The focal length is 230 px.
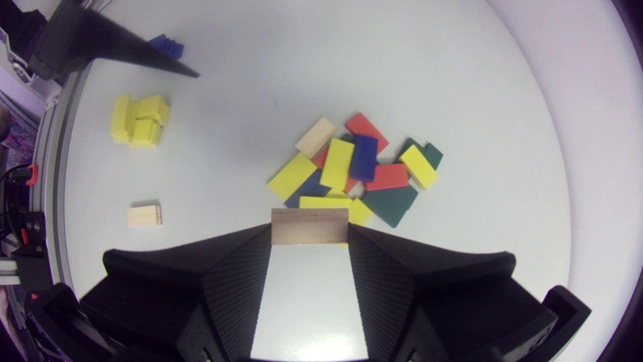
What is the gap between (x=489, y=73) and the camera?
26.6cm

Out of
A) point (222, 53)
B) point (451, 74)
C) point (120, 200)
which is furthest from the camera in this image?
point (451, 74)

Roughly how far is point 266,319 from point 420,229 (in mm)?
167

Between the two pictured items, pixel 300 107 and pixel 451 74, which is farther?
pixel 451 74

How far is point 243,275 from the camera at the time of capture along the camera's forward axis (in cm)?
8.5

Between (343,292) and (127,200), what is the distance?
0.23 metres

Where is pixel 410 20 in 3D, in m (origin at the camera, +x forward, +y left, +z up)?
(0.269, -0.147, 0.224)

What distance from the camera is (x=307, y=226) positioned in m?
0.15

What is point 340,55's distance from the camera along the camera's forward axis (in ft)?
0.78

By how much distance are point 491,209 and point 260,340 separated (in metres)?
0.29

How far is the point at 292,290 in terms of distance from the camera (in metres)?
0.18

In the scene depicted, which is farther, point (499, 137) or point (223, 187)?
point (499, 137)

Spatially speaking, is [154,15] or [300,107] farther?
[154,15]

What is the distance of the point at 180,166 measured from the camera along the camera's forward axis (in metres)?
0.20

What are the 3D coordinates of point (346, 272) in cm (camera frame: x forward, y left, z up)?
(18.8, -3.0, -9.1)

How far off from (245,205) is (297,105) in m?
0.11

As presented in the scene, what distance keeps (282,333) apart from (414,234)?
156mm

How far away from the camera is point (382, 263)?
8.5 centimetres

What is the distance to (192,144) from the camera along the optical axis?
0.20m

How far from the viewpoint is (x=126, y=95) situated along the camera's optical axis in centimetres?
16.4

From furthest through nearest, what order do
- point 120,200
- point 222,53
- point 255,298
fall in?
point 222,53 > point 120,200 > point 255,298

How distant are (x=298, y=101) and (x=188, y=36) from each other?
18.4 cm

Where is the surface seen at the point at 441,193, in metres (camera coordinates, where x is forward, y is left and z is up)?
(0.211, -0.133, -0.025)
